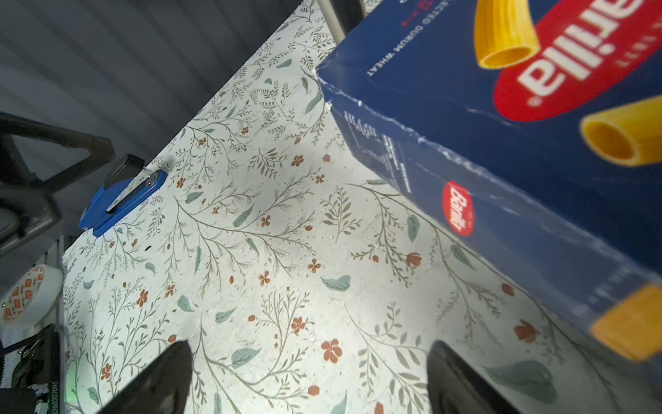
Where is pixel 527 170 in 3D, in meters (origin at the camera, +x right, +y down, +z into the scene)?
(0.060, -0.011, 0.090)

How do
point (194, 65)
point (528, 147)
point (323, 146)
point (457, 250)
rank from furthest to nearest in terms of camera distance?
point (194, 65) > point (323, 146) > point (457, 250) > point (528, 147)

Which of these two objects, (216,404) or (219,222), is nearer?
(216,404)

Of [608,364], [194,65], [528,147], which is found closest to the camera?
[528,147]

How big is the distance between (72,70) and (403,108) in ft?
1.775

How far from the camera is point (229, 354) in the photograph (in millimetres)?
243

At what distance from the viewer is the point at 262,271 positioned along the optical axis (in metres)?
0.271

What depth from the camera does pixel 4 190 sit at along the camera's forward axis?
0.097 m

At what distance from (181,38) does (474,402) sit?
1.966 ft

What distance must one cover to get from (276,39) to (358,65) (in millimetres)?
436

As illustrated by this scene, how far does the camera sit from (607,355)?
0.164 m

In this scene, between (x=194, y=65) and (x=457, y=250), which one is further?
(x=194, y=65)

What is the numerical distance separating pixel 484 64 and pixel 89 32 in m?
0.549

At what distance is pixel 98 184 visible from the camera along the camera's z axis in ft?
1.583

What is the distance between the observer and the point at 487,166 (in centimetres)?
9.4

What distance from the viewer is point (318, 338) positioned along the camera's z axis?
8.73 inches

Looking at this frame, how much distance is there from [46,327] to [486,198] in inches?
21.65

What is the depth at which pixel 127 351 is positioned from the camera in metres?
0.288

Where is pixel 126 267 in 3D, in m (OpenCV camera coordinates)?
(-0.287, 0.079, 0.357)

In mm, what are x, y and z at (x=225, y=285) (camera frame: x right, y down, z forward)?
(-113, 78, 281)

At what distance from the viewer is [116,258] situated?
1.230ft

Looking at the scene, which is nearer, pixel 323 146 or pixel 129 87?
pixel 323 146

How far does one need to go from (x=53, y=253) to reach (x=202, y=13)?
0.500 m
